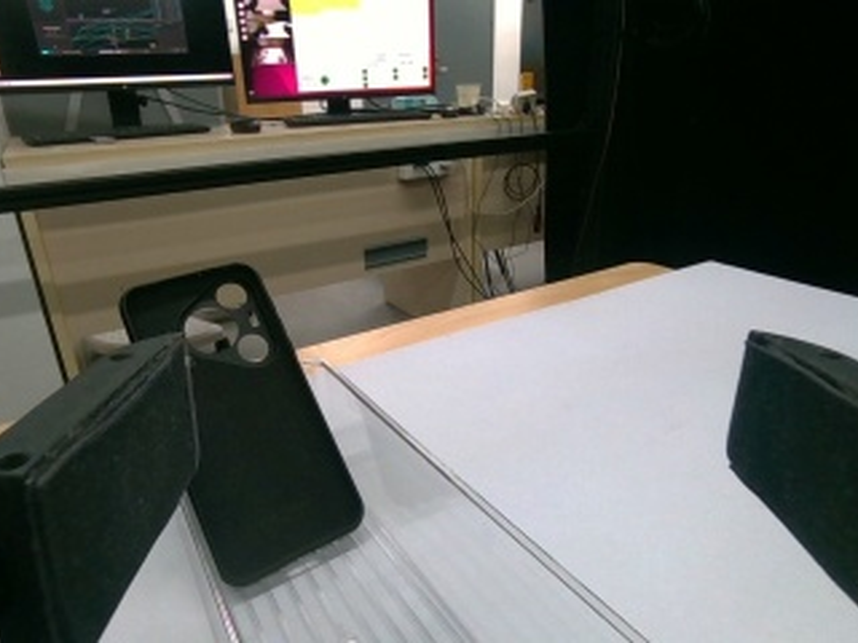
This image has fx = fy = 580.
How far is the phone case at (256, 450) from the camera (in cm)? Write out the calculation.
Physical span ≈ 16.3 cm
Edge pixels: (188, 276), (297, 555)
Span in pixels = √((297 − 188)² + (555 − 276)²) = 300 px
Depth = focal length × physical span / span in pixels = 580 × 16.3 / 300 = 31.5 cm
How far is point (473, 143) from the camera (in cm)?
132.6
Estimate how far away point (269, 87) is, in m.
1.759
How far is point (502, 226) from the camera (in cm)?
186.5
